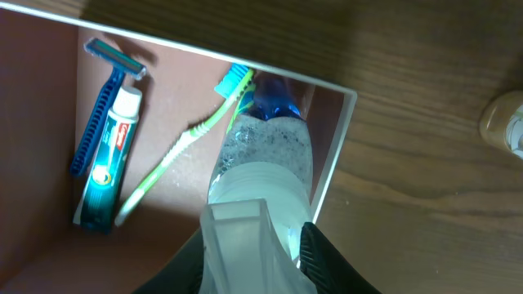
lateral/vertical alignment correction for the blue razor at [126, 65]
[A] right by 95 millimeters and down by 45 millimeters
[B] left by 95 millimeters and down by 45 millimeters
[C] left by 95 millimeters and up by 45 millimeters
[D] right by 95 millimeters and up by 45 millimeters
C
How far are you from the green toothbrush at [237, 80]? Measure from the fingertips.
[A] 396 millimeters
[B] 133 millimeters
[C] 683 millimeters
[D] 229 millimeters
B
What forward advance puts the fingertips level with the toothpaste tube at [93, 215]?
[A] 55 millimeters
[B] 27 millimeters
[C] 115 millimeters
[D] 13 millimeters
C
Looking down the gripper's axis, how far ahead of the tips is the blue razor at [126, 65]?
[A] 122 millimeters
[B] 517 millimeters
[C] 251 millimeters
A
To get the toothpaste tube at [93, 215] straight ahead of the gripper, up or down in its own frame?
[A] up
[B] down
B
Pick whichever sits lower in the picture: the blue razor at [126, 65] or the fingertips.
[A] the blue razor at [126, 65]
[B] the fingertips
B
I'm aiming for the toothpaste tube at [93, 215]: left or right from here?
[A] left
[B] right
A
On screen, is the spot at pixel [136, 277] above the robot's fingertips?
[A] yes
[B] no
B
